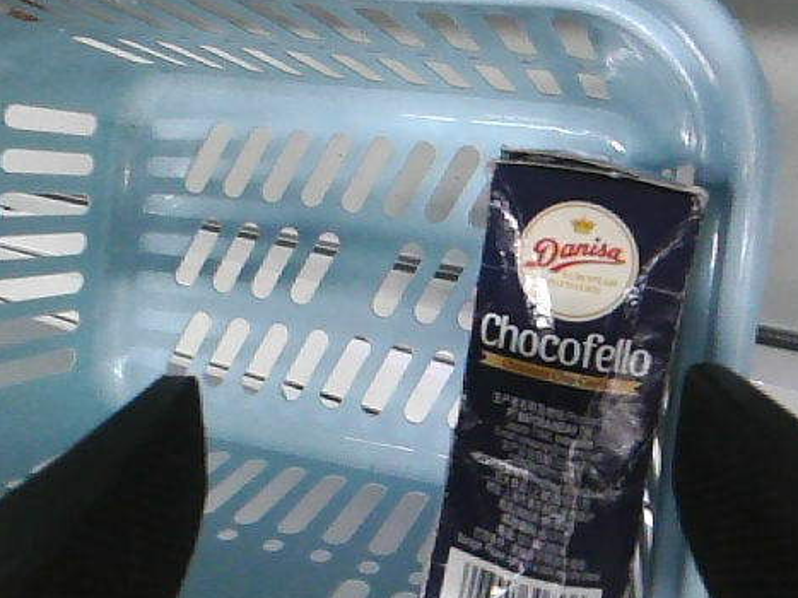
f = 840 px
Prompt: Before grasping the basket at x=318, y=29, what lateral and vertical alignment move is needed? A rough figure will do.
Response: Move 31 millimetres to the left and 37 millimetres up to align with the basket at x=318, y=29.

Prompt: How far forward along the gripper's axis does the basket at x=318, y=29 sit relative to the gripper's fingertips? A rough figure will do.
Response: Close to 135 millimetres.

